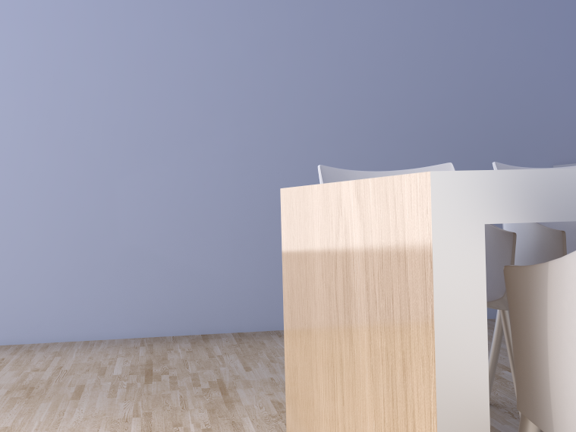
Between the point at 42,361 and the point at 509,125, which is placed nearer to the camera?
the point at 42,361

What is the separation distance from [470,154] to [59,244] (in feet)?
7.37

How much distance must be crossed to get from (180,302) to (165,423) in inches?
54.5

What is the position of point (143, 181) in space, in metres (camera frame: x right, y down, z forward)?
(-0.74, -0.17, 3.41)

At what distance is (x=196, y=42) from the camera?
345 cm

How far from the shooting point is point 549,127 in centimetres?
384

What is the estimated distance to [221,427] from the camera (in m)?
2.05

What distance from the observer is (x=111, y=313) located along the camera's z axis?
11.1 feet

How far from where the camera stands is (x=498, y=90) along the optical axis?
3776mm

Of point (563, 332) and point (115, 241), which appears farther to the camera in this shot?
point (115, 241)

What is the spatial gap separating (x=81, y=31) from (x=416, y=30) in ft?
5.83

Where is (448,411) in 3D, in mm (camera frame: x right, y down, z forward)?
(196, 239, 842)

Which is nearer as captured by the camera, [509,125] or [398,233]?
[398,233]

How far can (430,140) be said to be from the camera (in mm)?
3706

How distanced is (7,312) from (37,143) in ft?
2.79

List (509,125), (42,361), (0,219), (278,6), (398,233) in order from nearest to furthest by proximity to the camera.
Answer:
(398,233) → (42,361) → (0,219) → (278,6) → (509,125)

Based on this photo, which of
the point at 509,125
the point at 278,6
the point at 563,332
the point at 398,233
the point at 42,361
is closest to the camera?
the point at 563,332

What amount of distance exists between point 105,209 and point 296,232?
1.99m

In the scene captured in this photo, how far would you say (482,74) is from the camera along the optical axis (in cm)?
376

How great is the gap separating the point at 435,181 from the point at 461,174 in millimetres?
35

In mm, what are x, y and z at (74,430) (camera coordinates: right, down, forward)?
(-652, 654, 2045)

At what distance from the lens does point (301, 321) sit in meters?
1.60

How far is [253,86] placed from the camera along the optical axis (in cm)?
351
